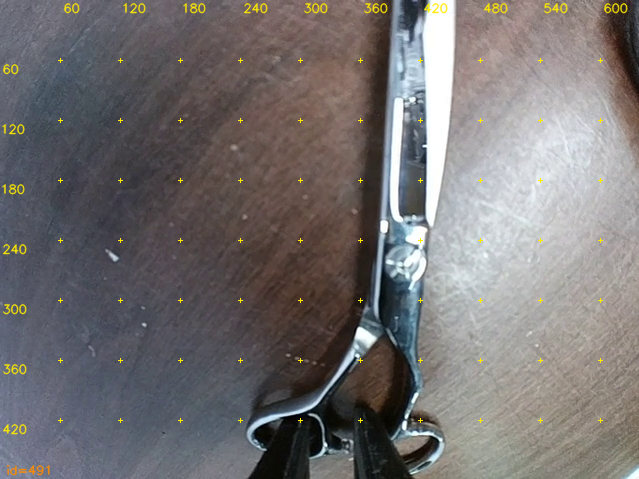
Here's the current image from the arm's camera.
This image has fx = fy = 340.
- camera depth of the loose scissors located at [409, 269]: 73 mm
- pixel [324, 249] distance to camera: 76 mm
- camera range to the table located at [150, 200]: 73 mm
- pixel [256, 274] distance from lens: 78 mm
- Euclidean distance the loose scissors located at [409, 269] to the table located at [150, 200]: 63 mm
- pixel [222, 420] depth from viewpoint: 96 mm
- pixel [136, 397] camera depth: 95 mm
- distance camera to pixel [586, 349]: 84 mm
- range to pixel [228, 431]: 98 mm
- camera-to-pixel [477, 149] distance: 67 mm
